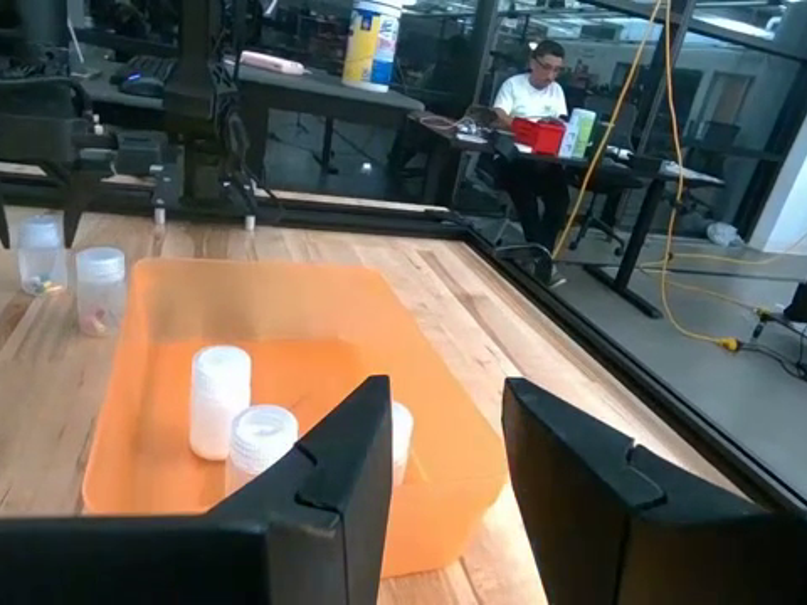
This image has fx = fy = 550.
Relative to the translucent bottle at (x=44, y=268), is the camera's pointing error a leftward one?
No.
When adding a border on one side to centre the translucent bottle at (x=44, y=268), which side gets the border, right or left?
Left.
